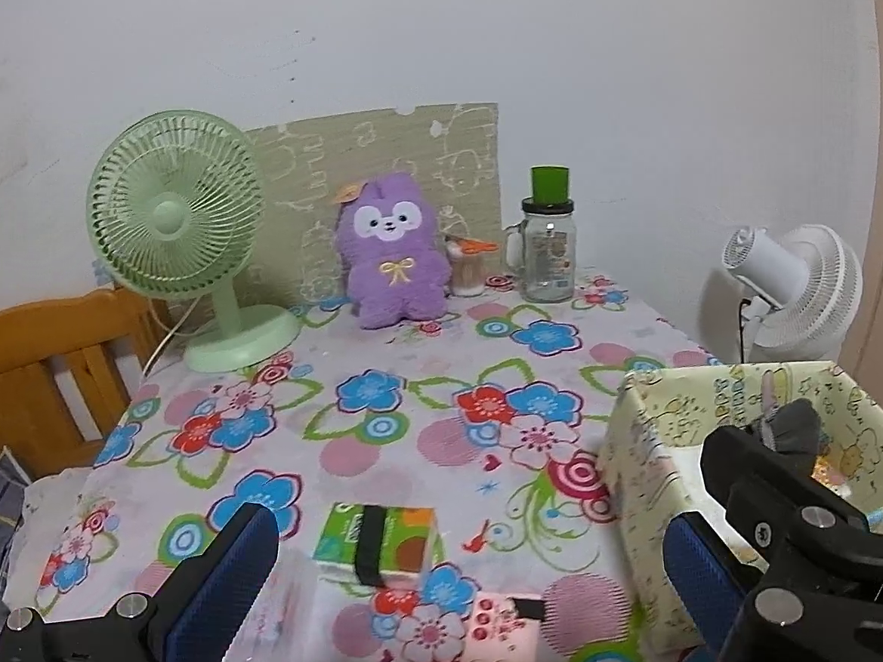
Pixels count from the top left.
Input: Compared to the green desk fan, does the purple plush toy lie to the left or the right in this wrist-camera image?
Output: right
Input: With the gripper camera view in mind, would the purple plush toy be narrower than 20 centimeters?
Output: yes
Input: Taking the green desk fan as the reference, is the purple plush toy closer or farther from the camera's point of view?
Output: farther
